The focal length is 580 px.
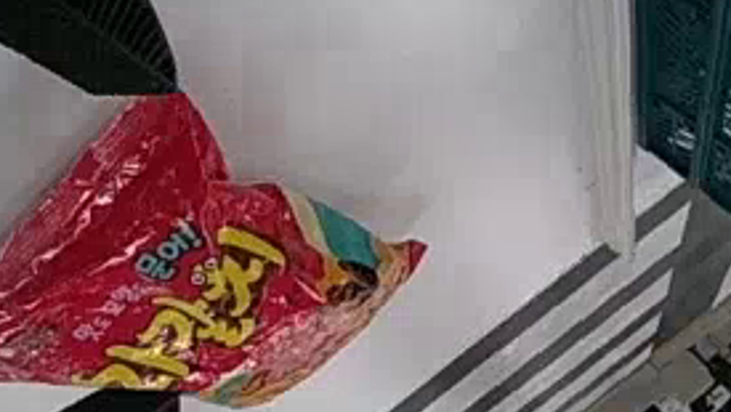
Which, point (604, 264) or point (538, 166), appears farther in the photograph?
point (604, 264)

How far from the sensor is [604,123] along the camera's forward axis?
1.517 feet

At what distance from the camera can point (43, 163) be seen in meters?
0.26

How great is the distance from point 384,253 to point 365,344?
7.78 inches

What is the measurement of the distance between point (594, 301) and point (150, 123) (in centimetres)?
357.4

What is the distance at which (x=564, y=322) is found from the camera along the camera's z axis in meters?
3.41

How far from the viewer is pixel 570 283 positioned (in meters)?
3.00

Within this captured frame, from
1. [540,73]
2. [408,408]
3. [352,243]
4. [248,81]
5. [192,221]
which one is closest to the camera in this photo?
[192,221]

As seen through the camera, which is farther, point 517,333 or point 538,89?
point 517,333

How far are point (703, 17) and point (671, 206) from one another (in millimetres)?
3032

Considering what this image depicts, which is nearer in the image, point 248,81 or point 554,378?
point 248,81

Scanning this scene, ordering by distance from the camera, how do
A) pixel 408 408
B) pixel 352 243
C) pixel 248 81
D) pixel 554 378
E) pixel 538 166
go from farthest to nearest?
pixel 554 378, pixel 408 408, pixel 538 166, pixel 352 243, pixel 248 81

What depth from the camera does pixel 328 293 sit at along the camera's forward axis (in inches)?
12.44

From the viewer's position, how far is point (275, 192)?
0.996 ft

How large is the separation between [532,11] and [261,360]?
0.27 metres

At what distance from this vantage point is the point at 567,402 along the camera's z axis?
509.5 centimetres

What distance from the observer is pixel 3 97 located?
9.27 inches

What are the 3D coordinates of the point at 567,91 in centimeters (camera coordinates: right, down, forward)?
(15.3, -8.6, 43.6)

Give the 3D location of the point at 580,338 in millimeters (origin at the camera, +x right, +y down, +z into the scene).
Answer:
(1481, 915, 3858)

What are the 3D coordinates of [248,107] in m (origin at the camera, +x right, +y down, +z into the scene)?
(-0.059, -0.049, 0.298)

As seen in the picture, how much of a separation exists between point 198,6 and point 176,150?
0.06m

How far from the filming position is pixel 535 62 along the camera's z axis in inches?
15.54

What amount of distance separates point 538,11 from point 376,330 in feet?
0.98
